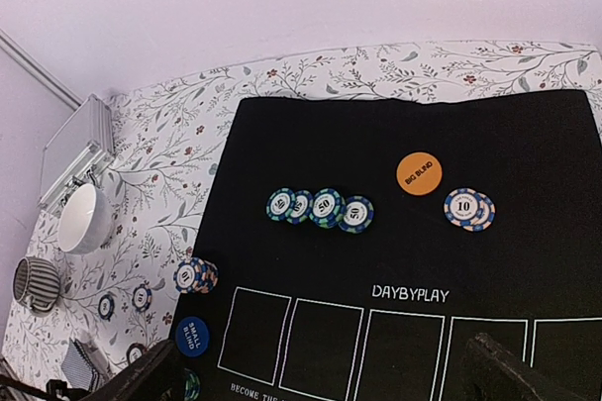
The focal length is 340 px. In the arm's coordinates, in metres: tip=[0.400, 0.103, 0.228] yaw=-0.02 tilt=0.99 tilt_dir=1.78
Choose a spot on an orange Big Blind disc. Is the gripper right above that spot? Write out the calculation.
Orange Big Blind disc: pixel (419, 172)
Going straight down, the gripper lands at: (403, 357)
Gap right in the image ≈ 0.036 m
Gap up in the image ≈ 0.181 m
Image right, in the arm's axes = (cos(yaw), sin(yaw)) = (cos(-0.02), sin(-0.02)) = (1.000, -0.020)
Image up, in the arm's axes = (-sin(yaw), cos(yaw)) = (0.020, 1.000)
Move = gap right × image right + gap up × image up = 0.036 × (1.000, -0.020) + 0.181 × (0.020, 1.000) = (0.040, 0.180) m
Goal = tip + move = (0.400, 0.103) + (0.040, 0.180) = (0.440, 0.283) m
Length of the move = √(0.040² + 0.180²) = 0.184 m
Lined up (within 0.02 m)? 0.184 ≥ 0.02, so no
